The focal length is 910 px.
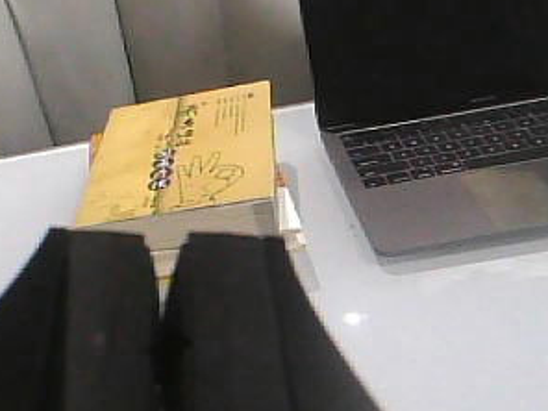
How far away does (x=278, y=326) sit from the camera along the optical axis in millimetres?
98

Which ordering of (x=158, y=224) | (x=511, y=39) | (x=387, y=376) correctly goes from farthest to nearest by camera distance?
(x=511, y=39) > (x=158, y=224) > (x=387, y=376)

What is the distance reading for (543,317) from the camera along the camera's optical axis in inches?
23.03

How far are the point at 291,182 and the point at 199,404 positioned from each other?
0.695 metres

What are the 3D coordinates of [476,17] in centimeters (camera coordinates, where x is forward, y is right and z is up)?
(81.2, 17.7, 16.6)

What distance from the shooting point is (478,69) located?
32.58 inches

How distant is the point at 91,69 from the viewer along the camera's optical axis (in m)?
1.134

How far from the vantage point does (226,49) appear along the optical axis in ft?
3.766

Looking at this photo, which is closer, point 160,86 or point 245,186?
point 245,186

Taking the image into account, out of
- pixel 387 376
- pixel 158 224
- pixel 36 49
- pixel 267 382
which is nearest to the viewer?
pixel 267 382

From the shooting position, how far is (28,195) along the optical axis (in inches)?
32.32

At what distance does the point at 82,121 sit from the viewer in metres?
1.136

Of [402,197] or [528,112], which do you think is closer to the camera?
[402,197]

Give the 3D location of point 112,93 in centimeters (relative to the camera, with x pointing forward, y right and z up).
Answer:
(114.9, -20.8, 14.3)

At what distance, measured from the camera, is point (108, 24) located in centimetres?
113.8

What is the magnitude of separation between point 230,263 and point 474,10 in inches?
29.34

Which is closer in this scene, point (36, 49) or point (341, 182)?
point (341, 182)

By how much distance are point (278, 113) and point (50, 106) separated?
358mm

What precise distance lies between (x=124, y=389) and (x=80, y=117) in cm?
108.1

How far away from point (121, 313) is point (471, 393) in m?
0.463

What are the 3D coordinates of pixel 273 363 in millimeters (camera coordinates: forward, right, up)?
(92, 0, -15)

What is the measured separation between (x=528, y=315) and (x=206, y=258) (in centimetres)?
50.8

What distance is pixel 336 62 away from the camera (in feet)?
2.657
